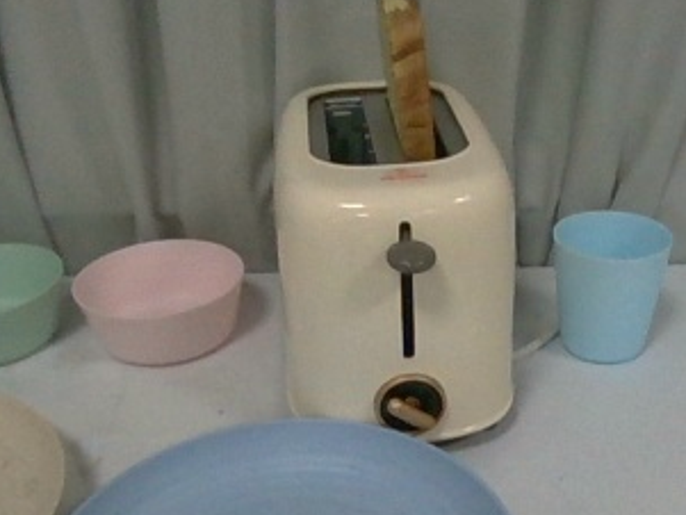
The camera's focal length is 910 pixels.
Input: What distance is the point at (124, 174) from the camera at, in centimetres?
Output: 67.0 centimetres.
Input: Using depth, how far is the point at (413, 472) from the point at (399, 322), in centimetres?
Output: 8.1 centimetres.
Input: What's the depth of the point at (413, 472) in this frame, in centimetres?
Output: 47.5 centimetres.
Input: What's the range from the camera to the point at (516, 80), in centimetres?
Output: 61.8 centimetres.
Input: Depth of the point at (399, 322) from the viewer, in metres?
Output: 0.475 metres.
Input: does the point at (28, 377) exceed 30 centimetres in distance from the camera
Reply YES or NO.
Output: YES.
